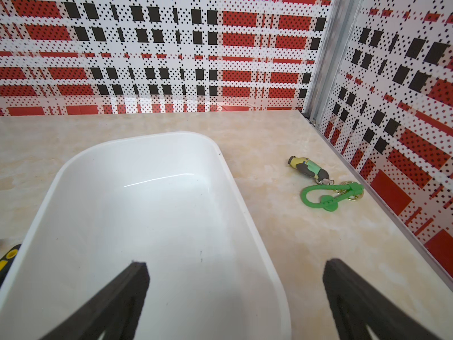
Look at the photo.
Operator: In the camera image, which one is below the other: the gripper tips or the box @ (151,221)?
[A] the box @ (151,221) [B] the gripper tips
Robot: [B] the gripper tips
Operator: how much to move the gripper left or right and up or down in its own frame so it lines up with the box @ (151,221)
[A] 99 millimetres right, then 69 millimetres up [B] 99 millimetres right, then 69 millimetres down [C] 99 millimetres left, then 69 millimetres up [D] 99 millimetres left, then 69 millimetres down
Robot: [D] 99 millimetres left, then 69 millimetres down
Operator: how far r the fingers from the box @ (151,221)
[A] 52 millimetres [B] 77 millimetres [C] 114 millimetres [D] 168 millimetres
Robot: [D] 168 millimetres
